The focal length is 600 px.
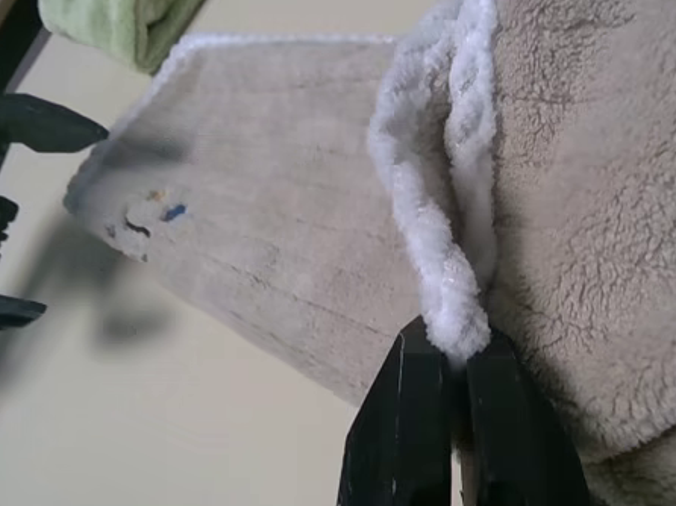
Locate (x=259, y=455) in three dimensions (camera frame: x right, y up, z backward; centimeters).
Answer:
(-2.4, -6.2, -18.3)

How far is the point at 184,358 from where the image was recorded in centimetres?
23.2

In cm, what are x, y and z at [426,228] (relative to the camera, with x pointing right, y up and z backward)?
(2.0, 0.5, -13.1)

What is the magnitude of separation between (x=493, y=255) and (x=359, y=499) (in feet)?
0.247

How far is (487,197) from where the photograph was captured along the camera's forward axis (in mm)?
144

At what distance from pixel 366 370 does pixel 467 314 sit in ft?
0.190

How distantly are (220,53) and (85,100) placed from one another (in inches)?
7.06

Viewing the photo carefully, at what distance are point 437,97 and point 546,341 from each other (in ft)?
0.241

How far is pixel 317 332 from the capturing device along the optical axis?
18.2 centimetres

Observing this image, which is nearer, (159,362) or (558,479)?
(558,479)

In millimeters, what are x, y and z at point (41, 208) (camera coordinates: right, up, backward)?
(-195, 29, -413)

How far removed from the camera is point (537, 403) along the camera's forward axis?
91 millimetres

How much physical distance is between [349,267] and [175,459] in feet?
0.309

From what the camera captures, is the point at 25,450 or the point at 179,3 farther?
the point at 179,3

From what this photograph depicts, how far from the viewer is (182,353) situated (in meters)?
0.233

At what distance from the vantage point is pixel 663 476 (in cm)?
9.7

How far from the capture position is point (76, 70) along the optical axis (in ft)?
1.619

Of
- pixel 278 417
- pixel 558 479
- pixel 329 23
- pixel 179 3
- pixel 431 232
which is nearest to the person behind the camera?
pixel 558 479

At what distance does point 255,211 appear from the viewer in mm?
231

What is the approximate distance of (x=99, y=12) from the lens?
0.406 m

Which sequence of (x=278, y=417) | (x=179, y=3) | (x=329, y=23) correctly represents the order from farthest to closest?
(x=179, y=3), (x=329, y=23), (x=278, y=417)

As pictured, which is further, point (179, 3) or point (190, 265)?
point (179, 3)
